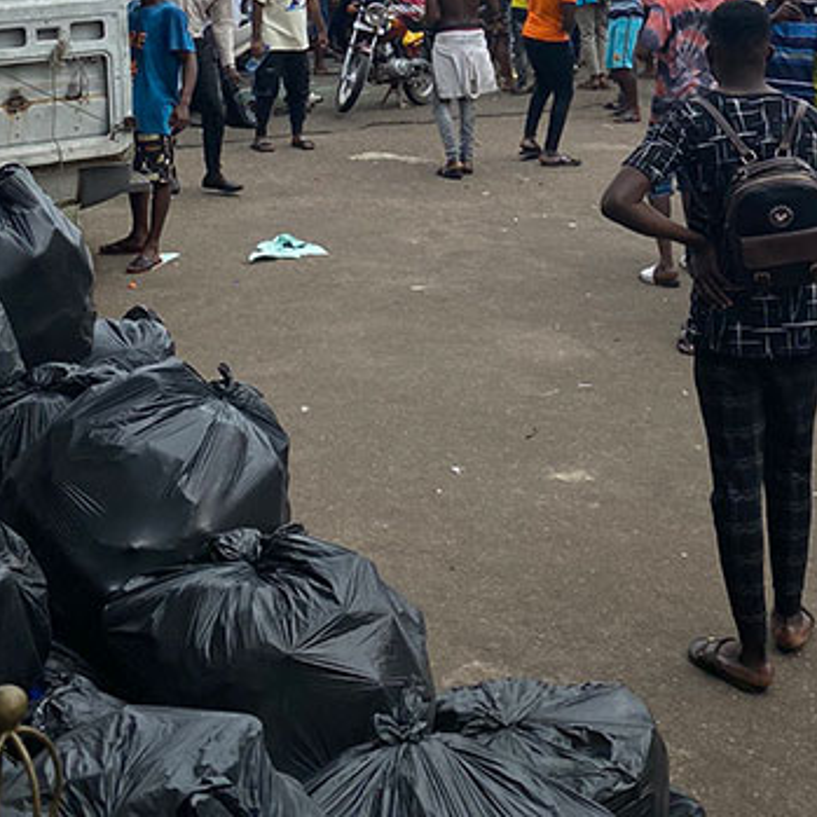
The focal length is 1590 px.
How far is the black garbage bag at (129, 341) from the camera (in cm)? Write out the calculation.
Opposite edges: (83, 361), (172, 335)
Actual span ≈ 27.2 cm
Span in the image = √((172 - 83)² + (361 - 335)²) = 93 px
Depth = focal length × actual span / span in the image = 1590 × 27.2 / 93 = 465.0 cm
